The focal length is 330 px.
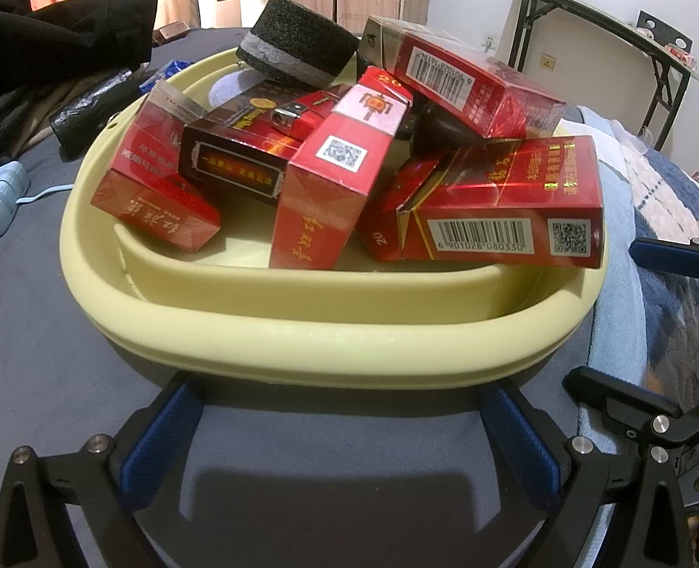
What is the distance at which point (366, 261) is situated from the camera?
0.127 meters

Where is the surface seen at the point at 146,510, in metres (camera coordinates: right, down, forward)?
(-0.068, 0.077, 0.074)

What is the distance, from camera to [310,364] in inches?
2.75

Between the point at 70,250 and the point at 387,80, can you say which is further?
the point at 387,80

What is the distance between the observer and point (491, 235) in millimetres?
90

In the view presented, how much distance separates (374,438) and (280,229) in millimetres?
74

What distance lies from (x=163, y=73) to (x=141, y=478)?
0.303m

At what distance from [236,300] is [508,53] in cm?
202.3

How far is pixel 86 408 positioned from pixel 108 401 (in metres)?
0.012

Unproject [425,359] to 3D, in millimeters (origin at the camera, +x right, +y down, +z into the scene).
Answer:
(17, 17, 71)

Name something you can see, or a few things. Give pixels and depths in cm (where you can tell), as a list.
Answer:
- folding table (604, 20)
- pale yellow basin (290, 336): 7.1 cm
- black foam puck (295, 47): 14.2 cm

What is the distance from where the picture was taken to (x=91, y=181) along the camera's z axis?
4.31 inches

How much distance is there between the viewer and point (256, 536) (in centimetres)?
7.6

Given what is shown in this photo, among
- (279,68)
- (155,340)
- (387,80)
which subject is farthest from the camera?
(279,68)

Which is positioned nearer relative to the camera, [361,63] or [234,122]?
[234,122]

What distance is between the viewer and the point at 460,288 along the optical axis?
0.091 meters

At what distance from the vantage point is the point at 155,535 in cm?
6.9

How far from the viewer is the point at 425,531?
80 mm
